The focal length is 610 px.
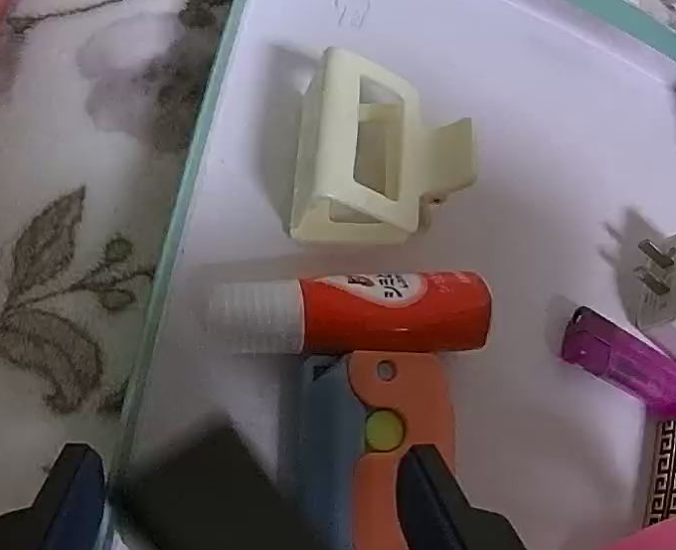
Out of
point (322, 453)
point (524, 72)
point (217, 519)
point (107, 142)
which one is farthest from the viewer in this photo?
point (524, 72)

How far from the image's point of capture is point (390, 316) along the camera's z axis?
0.154 metres

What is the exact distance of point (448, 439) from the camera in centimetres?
15.1

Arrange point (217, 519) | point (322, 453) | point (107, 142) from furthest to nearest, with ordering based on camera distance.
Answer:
point (107, 142)
point (322, 453)
point (217, 519)

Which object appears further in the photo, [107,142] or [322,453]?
[107,142]

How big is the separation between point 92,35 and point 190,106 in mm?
44

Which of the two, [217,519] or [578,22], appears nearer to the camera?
[217,519]

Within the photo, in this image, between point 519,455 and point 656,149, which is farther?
point 656,149

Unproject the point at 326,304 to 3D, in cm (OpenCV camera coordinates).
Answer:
(-0.3, 0.7, 15.2)

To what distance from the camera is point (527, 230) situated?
0.682 feet

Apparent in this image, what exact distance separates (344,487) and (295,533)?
0.022 meters

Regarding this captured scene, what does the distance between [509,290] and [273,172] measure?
8.5 centimetres

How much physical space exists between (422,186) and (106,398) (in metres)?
0.104

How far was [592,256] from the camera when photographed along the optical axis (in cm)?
21.5

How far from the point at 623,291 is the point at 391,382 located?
11.8 centimetres

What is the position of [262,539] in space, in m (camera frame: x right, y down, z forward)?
(-0.014, 0.055, 0.117)

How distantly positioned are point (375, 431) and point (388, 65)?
13.1 cm

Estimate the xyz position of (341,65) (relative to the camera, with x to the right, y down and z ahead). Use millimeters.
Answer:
(2, -59, 166)

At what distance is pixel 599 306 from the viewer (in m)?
0.209

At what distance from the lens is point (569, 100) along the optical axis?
0.785 feet

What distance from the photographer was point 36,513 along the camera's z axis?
0.264 ft

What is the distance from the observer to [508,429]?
181 millimetres

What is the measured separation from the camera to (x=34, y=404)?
142mm
